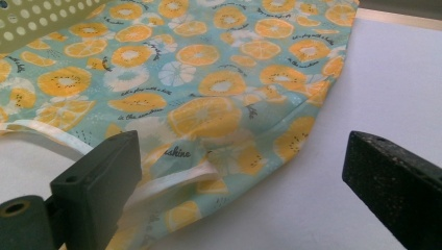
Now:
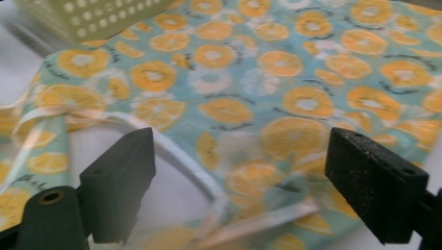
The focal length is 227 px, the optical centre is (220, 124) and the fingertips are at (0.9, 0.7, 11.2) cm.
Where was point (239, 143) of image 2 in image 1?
[146, 127]
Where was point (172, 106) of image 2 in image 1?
[79, 105]
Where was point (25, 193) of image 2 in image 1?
out of view
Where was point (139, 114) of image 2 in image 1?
[42, 117]
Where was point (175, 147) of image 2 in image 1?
[81, 143]
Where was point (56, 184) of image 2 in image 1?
out of view
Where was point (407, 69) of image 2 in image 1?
[310, 46]
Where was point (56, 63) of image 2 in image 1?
out of view
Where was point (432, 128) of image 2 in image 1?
[321, 86]
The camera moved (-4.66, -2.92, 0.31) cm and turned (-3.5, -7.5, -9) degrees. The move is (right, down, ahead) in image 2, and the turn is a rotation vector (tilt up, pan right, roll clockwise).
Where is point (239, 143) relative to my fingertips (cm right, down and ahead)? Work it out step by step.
Match in image 1: (146, 127)
Lens distortion: small
Corrected for the turn = (146, 127) rotated by (3.5, 7.5, 9) degrees = (179, 104)
Parallax in x = 179 - 239 = -60 px
Pixels from centre = 179 - 220 = -41 px
Depth = (focal length * move right - pixels from centre * move ahead) / parallax = (227 * (-4.66) - (-41) * 0.31) / (-60) = (-1057.82 - (-12.71)) / (-60) = -1045.11 / (-60) = 17.4 cm
Right of the camera = (x - centre x) * depth / focal length = (239 - 220) * 17.4 / 227 = 1.5 cm
Down from the camera = (y - centre y) * depth / focal length = (143 - 124) * 17.4 / 227 = 1.5 cm
From the fingertips = (right, down, depth) - fingertips = (1.5, 1.5, 17.4) - (0.9, 0.7, 11.2) = (0.6, 0.8, 6.2) cm
Would the fingertips close on that exact spot? no
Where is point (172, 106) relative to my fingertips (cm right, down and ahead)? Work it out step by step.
Match in image 1: (79, 105)
Lens distortion: small
Corrected for the turn = (79, 105) rotated by (3.5, 7.5, 9) degrees = (121, 74)
Parallax in x = 121 - 172 = -51 px
Pixels from centre = 121 - 220 = -99 px
Depth = (focal length * move right - pixels from centre * move ahead) / parallax = (227 * (-4.66) - (-99) * 0.31) / (-51) = (-1057.82 - (-30.69)) / (-51) = -1027.13 / (-51) = 20.1 cm
Right of the camera = (x - centre x) * depth / focal length = (172 - 220) * 20.1 / 227 = -4.3 cm
Down from the camera = (y - centre y) * depth / focal length = (106 - 124) * 20.1 / 227 = -1.6 cm
From the fingertips = (right, down, depth) - fingertips = (-4.3, -1.6, 20.1) - (0.9, 0.7, 11.2) = (-5.2, -2.3, 8.9) cm
Would the fingertips close on that exact spot? no
